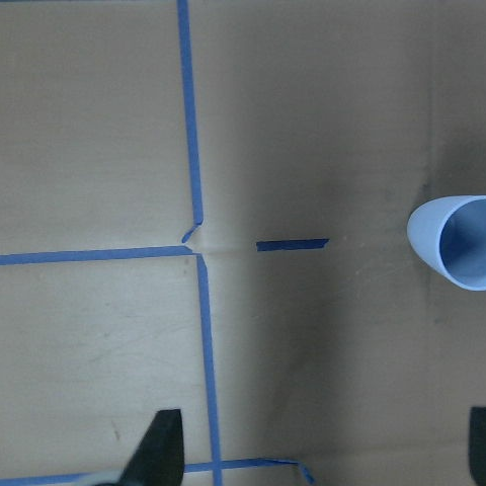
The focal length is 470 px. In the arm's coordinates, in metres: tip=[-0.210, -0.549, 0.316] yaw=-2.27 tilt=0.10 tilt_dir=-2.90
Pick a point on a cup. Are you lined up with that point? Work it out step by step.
Cup: at (470, 238)
Spot straight below the gripper: (278, 249)
Offset right in the image ≈ 0.190 m
Offset up in the image ≈ 0.012 m
Image right, in the arm's axes = (cos(yaw), sin(yaw)) = (cos(-2.27), sin(-2.27)) = (-0.644, -0.765)
Image up, in the arm's axes = (-sin(yaw), cos(yaw)) = (0.765, -0.644)
Move = offset right × image right + offset up × image up = 0.190 × (-0.644, -0.765) + 0.012 × (0.765, -0.644) = (-0.113, -0.153) m
New position = tip + move = (-0.210, -0.549) + (-0.113, -0.153) = (-0.323, -0.702) m
Length of the move = √((-0.113)² + (-0.153)²) = 0.190 m
Lined up (within 0.02 m)? 0.190 ≥ 0.02, so no
